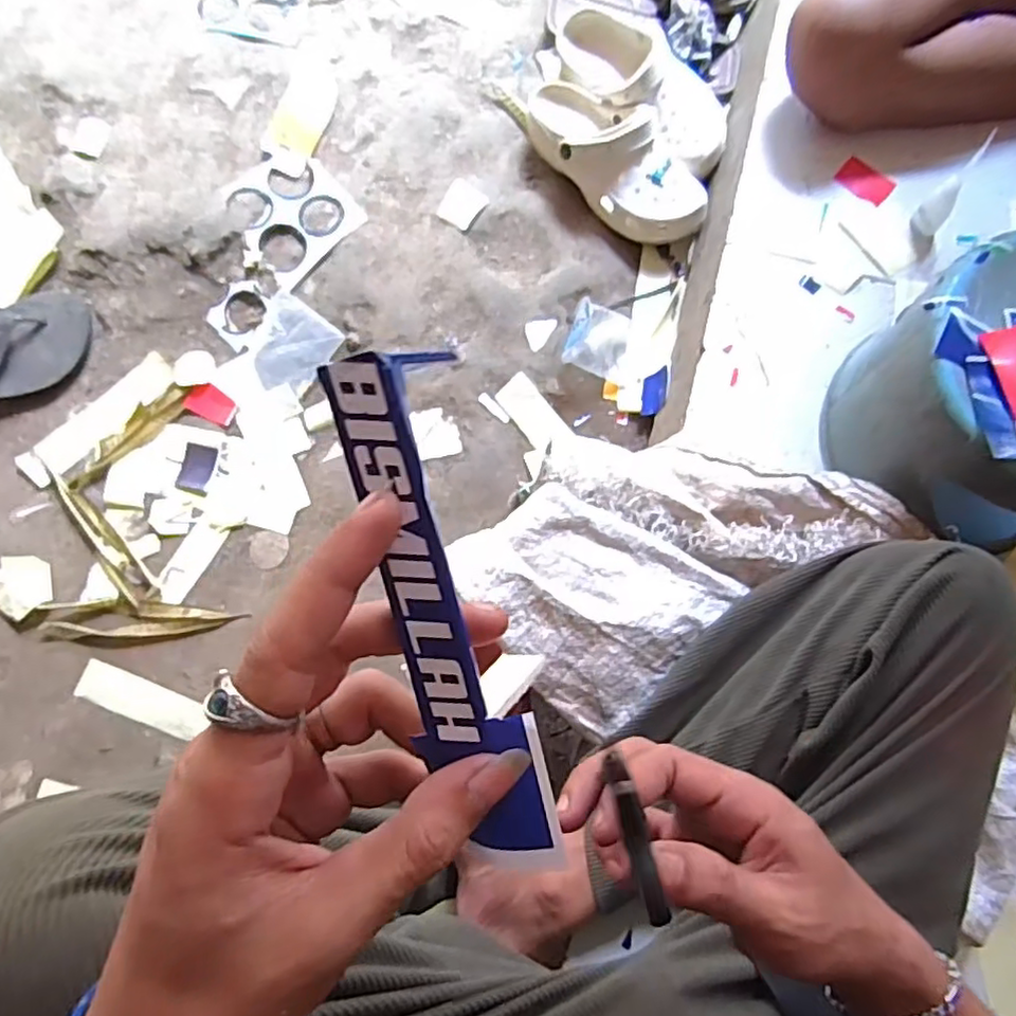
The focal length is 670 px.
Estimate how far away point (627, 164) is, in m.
0.751
